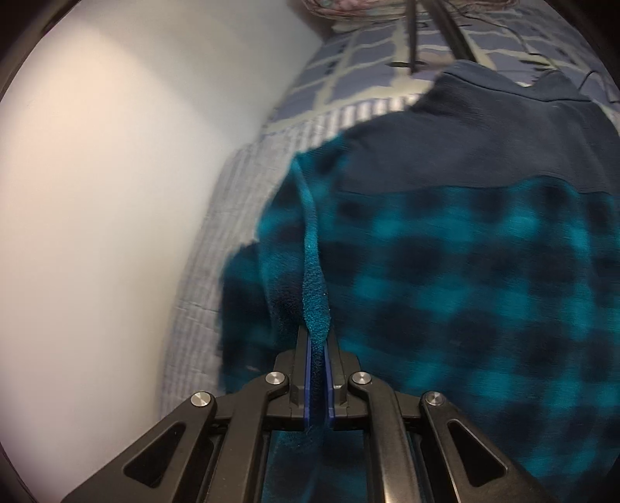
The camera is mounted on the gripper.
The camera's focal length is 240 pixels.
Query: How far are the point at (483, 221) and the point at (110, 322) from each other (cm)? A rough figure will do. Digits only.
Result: 42
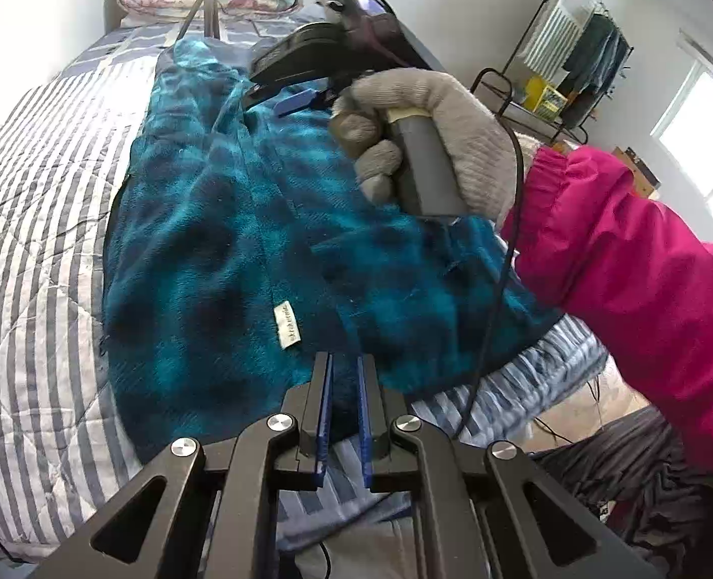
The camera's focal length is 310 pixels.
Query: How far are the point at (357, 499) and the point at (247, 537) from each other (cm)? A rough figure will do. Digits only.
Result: 14
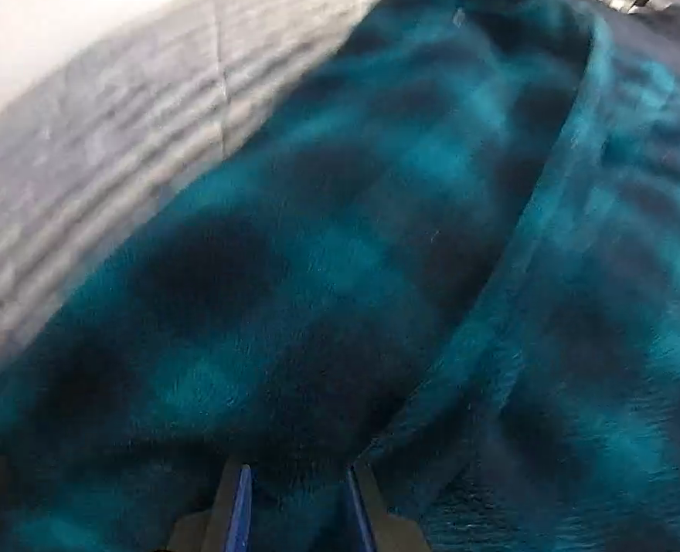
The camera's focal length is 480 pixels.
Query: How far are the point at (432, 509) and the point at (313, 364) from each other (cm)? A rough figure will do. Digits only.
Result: 5
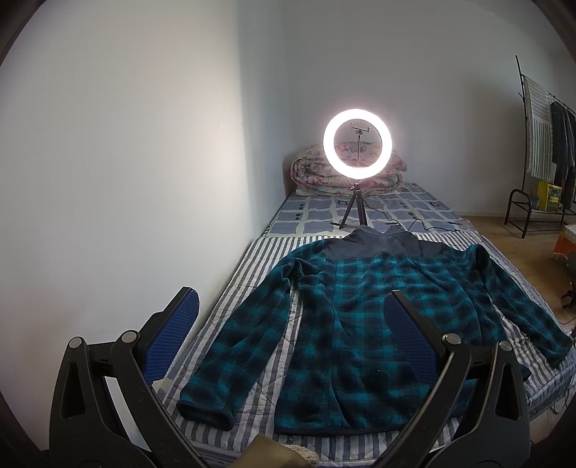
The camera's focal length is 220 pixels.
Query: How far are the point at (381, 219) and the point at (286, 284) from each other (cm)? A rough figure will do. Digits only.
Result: 69
